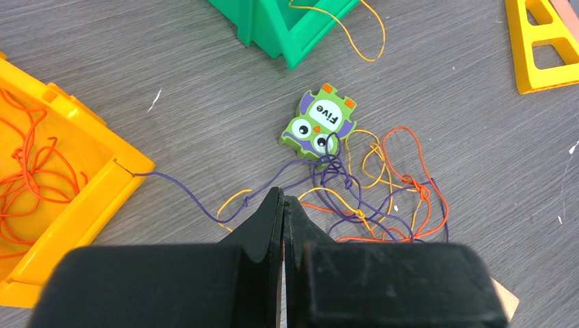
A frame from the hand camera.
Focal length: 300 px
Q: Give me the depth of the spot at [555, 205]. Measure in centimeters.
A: approx. 31.0 cm
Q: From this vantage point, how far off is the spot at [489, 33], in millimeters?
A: approx. 341 mm
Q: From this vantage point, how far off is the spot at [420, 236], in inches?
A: approx. 10.9 in
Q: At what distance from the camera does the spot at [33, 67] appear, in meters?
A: approx. 0.247 m
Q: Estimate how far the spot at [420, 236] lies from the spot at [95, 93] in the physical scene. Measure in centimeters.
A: approx. 31.8 cm
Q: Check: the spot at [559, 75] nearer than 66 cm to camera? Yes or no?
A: yes
